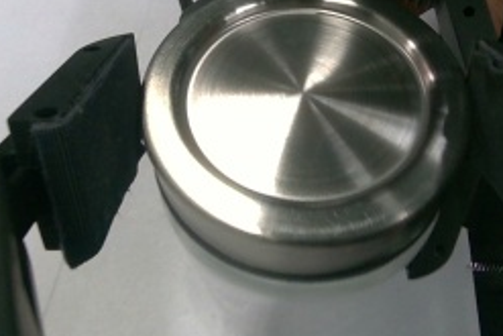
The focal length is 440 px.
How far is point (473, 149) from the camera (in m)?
0.103
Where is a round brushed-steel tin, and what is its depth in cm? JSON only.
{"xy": [306, 104], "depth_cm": 9.9}
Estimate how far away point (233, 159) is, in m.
0.093
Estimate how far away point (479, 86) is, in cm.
9.9
